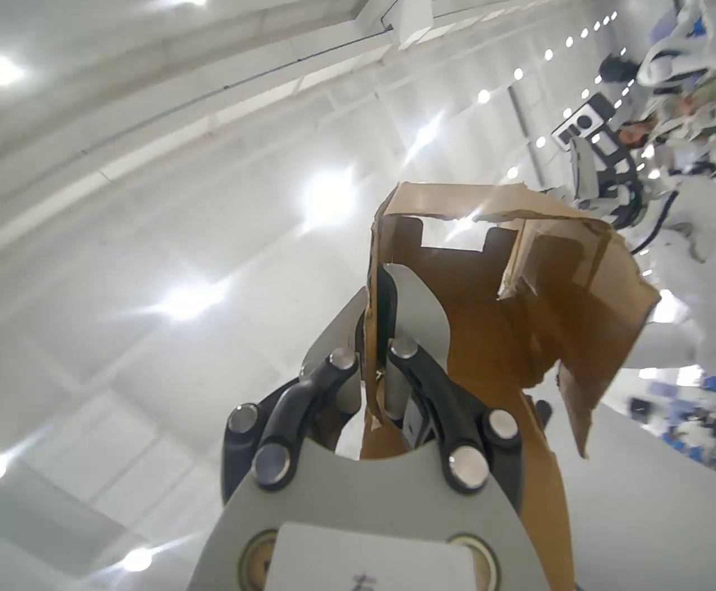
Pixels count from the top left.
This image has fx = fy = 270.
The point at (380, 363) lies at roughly 10.6 cm from the camera.
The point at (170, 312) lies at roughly 356.0 cm from the camera.
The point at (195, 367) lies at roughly 370.8 cm from the camera.
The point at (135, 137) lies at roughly 297.5 cm from the camera.
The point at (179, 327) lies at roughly 361.3 cm from the camera.
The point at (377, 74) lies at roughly 409.6 cm from the camera.
